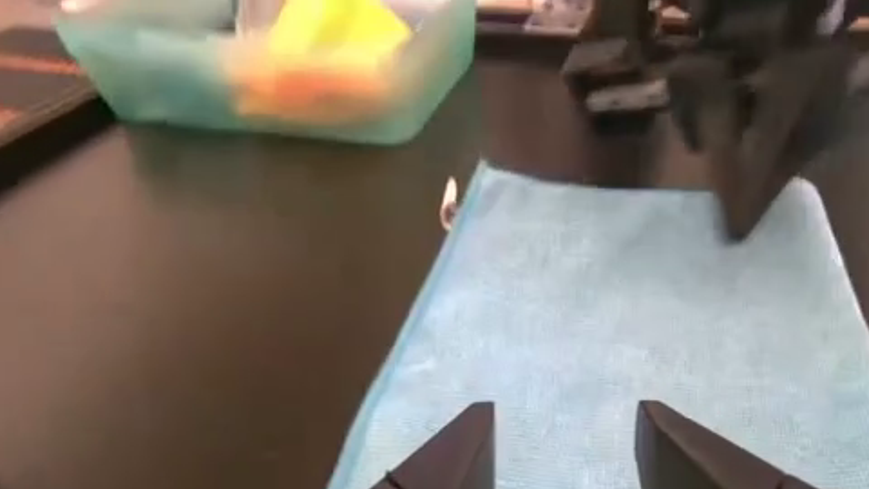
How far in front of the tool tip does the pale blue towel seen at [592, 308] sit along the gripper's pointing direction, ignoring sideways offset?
Something like 0.165 m.

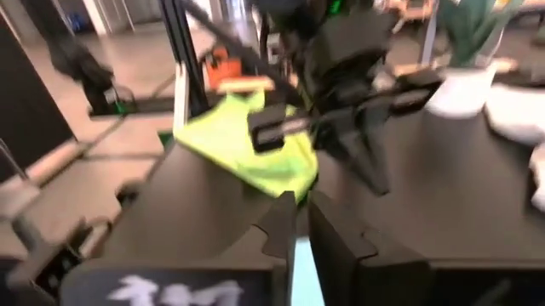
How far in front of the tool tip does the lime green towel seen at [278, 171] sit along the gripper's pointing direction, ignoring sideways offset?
Something like 0.245 m.

